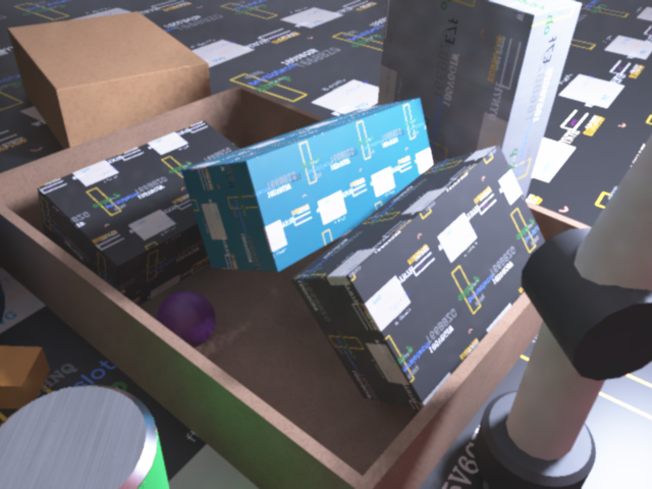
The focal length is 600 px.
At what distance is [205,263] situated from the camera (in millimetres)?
521

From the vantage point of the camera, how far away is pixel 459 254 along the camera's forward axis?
1.237 feet

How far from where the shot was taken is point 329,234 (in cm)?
41.7

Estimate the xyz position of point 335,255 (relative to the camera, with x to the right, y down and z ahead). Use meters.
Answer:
(0.006, 0.007, 0.376)

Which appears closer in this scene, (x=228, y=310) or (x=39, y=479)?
(x=39, y=479)

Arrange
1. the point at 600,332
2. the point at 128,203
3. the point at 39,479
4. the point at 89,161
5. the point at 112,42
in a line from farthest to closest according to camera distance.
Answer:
1. the point at 112,42
2. the point at 89,161
3. the point at 128,203
4. the point at 600,332
5. the point at 39,479

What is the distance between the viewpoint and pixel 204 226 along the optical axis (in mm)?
416

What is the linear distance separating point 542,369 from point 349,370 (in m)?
0.127

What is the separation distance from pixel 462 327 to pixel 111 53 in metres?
0.539

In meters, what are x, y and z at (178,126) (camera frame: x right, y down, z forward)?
(-0.151, -0.121, 0.613)

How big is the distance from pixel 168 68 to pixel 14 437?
1.623ft

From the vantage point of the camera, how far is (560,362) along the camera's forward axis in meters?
0.303

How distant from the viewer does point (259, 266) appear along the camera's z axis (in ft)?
1.285

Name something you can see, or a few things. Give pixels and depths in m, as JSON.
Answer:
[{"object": "box", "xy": [306, 185], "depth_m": 0.400}, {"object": "ball", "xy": [187, 317], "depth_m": 0.421}]

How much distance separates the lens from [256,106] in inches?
25.79

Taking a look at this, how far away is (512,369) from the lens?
0.447 meters

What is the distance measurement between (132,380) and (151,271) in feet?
0.279

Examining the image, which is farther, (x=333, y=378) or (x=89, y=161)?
(x=89, y=161)
